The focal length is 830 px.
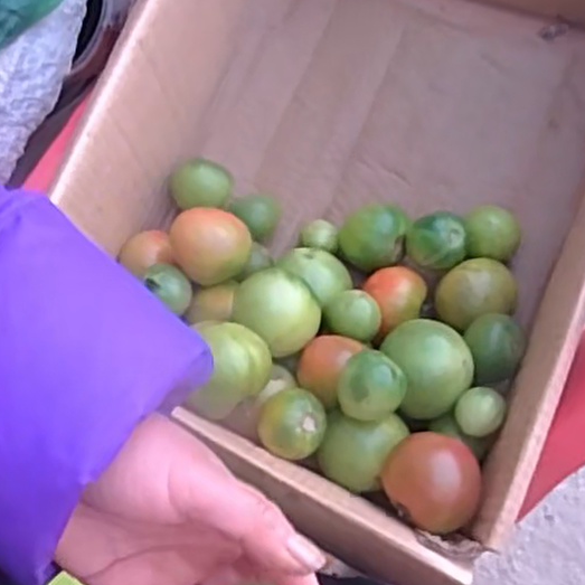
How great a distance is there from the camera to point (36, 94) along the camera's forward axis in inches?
28.54

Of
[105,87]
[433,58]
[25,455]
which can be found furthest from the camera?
[433,58]

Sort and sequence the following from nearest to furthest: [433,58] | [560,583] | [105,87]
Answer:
[105,87] < [433,58] < [560,583]

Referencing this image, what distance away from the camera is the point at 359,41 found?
2.130ft

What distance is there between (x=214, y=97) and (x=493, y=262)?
23.7cm

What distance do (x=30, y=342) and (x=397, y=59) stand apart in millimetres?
438

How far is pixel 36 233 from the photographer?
0.32 m

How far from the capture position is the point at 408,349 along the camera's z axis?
0.49 metres

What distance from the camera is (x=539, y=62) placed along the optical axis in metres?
0.62

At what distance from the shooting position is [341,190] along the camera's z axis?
0.64m

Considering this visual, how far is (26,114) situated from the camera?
0.71 m

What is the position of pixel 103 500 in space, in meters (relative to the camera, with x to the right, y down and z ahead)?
(-0.069, 0.076, 0.298)

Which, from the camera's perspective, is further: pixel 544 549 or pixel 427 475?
pixel 544 549

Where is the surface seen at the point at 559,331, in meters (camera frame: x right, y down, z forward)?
(0.143, 0.022, 0.458)

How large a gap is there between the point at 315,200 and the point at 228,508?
37.5 centimetres

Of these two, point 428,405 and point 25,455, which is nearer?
point 25,455

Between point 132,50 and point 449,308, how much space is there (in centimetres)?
25.8

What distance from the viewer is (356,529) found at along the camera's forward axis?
0.43 metres

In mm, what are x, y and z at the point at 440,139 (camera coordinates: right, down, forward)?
(109, -113, 644)

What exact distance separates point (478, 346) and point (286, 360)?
12.0 centimetres

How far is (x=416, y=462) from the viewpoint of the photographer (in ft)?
1.50

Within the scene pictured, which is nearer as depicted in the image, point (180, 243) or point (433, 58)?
point (180, 243)

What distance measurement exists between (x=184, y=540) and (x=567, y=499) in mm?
839
